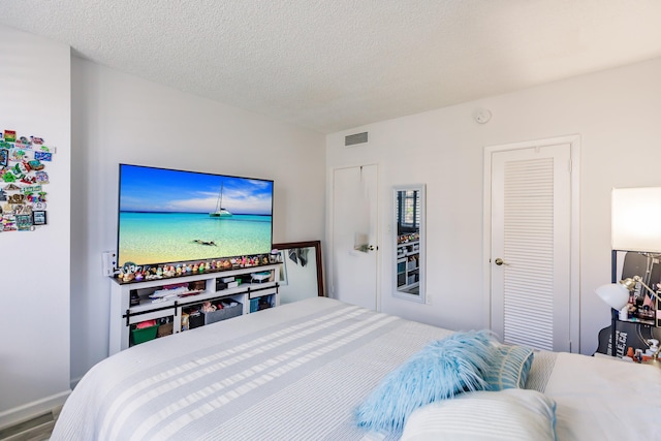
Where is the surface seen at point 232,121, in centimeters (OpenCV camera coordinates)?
(-105, -107, 316)

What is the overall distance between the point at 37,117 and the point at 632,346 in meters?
4.35

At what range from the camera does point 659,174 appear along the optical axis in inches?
84.0

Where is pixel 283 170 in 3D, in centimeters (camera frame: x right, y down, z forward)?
(-59, -62, 370)

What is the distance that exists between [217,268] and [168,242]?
492 mm

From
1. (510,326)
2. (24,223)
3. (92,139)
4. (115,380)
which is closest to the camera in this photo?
(115,380)

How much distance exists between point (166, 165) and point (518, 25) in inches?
113

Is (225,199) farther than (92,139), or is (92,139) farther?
(225,199)

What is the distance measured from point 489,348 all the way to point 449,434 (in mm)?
565

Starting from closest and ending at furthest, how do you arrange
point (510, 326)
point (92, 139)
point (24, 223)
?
point (24, 223) → point (92, 139) → point (510, 326)

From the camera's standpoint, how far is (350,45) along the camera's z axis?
2018 mm

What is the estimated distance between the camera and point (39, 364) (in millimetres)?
1995

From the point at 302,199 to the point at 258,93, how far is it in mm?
1491

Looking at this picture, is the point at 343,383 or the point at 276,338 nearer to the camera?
the point at 343,383

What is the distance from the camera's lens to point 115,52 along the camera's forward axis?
213cm

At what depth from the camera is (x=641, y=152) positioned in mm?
2203

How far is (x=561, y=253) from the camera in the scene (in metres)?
2.51

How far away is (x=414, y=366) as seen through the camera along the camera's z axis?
3.38 ft

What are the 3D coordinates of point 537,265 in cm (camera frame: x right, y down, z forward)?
(184, 40, 261)

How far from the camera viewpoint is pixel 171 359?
1.37 meters

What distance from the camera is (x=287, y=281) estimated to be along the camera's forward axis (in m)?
3.60

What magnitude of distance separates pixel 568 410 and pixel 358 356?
82 cm

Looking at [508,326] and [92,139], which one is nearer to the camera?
[92,139]
